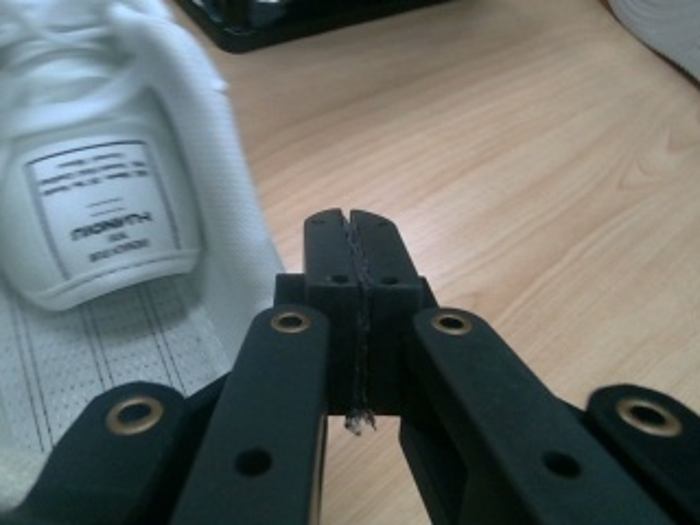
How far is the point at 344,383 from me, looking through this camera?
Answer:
~8.8 centimeters
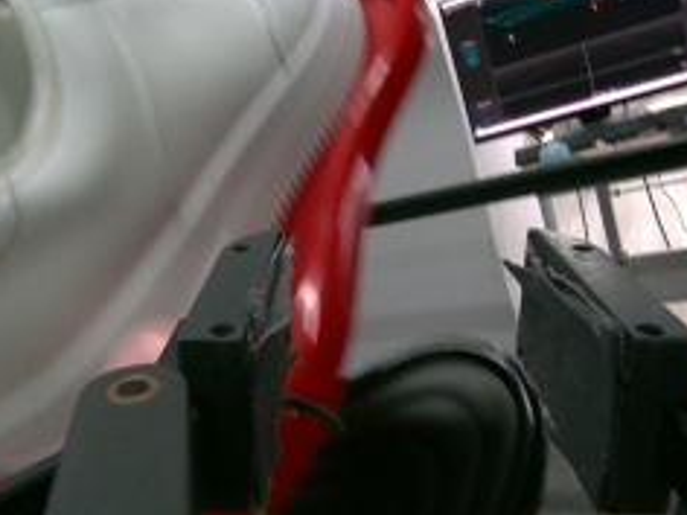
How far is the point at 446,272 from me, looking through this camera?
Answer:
~176.3 centimeters
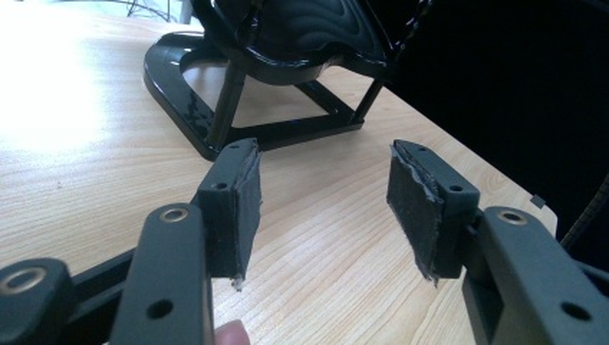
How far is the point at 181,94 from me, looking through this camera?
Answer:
~31.6 centimeters
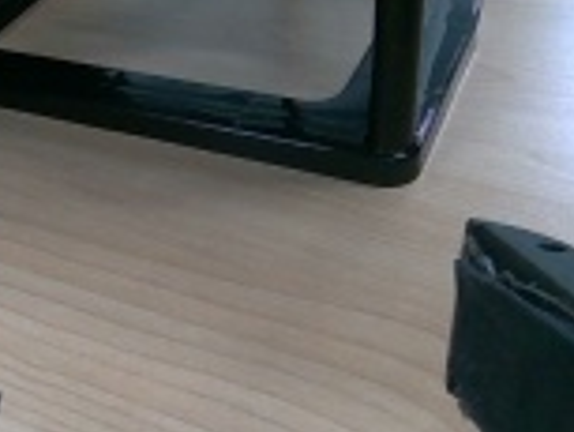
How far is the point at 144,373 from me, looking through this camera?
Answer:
~25.0 centimeters
